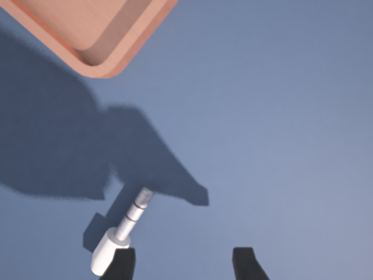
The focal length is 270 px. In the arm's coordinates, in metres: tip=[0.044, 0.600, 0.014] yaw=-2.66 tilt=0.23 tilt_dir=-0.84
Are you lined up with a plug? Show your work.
Plug: at (121, 232)
Where the gripper would land: (186, 224)
Gap right in the picture ≈ -0.032 m
Gap up in the picture ≈ 0.000 m
Picture right, in the arm's axes = (cos(yaw), sin(yaw)) = (cos(-2.66), sin(-2.66)) = (-0.886, -0.463)
Picture up, in the arm's axes = (-sin(yaw), cos(yaw)) = (0.463, -0.886)
Move = gap right · picture right + gap up · picture up = -0.032 · (-0.886, -0.463) + 0.000 · (0.463, -0.886) = (0.028, 0.015) m
New position = tip + move = (0.044, 0.600) + (0.028, 0.015) = (0.072, 0.615) m
Distance to move = √(0.028² + 0.015²) = 0.032 m
Lined up (within 0.02 m)? 0.032 ≥ 0.02, so no
